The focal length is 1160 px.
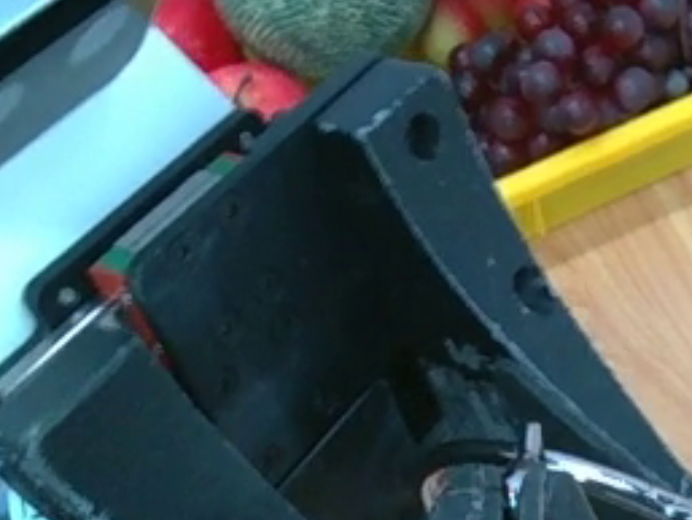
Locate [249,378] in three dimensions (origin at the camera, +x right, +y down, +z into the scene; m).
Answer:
(-0.015, 0.019, 0.185)

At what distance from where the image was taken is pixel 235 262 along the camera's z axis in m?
0.18

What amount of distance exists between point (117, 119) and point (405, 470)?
3.19 inches

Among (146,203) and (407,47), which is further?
(407,47)

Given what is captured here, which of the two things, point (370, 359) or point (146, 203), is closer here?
point (146, 203)

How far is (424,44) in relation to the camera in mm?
657

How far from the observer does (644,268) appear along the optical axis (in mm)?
578

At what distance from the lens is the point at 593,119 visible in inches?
21.58

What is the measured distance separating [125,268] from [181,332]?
0.49 inches

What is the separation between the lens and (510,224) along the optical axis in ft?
0.64

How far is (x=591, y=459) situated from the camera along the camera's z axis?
0.19m

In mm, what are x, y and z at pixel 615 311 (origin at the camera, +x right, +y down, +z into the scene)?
(136, 26, 569)

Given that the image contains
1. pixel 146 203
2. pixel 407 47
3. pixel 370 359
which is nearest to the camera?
pixel 146 203

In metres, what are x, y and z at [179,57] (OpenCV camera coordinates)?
(-0.025, -0.031, 0.189)

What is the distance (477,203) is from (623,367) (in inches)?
15.06

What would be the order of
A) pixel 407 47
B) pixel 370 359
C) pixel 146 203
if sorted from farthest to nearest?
pixel 407 47, pixel 370 359, pixel 146 203

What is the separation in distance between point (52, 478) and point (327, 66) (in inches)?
19.09

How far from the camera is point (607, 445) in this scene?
0.19 m

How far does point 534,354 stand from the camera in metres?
0.19

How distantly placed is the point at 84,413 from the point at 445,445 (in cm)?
8.6

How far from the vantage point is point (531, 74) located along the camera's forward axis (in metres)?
0.55

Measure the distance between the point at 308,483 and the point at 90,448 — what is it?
5.5 centimetres
